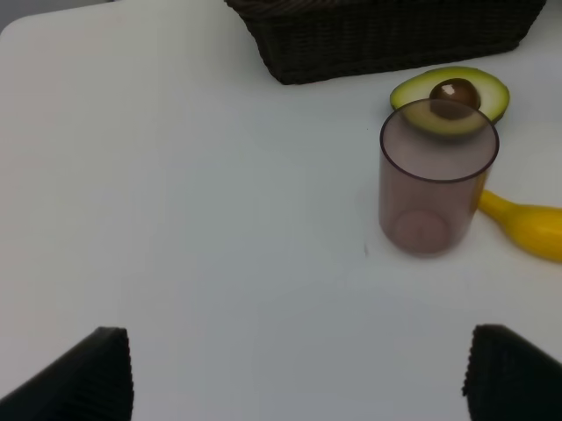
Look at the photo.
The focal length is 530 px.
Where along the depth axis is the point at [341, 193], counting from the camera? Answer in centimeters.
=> About 40.9 cm
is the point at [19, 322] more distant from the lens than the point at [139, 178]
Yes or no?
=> No
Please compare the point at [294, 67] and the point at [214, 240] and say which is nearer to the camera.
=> The point at [214, 240]
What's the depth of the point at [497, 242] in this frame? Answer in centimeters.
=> About 37.3 cm
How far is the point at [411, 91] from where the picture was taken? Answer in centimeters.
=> About 43.8 cm
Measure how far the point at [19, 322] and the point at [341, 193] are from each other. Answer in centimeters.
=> About 24.2 cm
